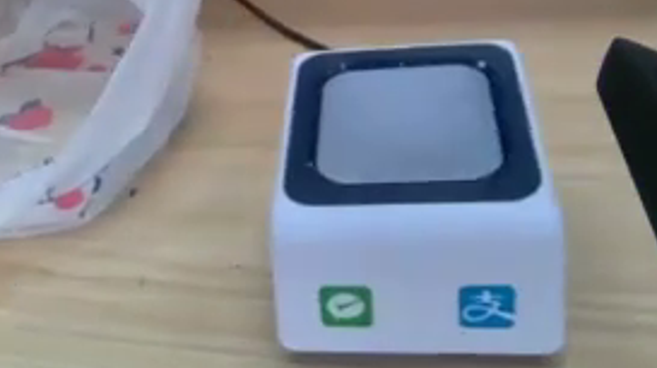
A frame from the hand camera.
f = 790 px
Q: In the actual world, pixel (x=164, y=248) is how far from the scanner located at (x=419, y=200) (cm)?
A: The estimated distance from the scanner located at (x=419, y=200) to pixel (x=164, y=248) is 14.0 cm.
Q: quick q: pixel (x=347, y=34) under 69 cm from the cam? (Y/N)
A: Y.
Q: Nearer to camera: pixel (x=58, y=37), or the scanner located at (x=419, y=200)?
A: Comparing pixel (x=58, y=37) with the scanner located at (x=419, y=200), the nearer to the camera is the scanner located at (x=419, y=200).
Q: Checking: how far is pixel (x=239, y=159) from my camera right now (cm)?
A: From where the picture was taken, pixel (x=239, y=159) is about 40.7 cm away.
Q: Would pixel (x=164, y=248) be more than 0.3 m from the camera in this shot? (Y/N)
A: Y.
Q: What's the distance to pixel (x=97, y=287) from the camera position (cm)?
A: The camera sees pixel (x=97, y=287) at a depth of 34.4 cm.
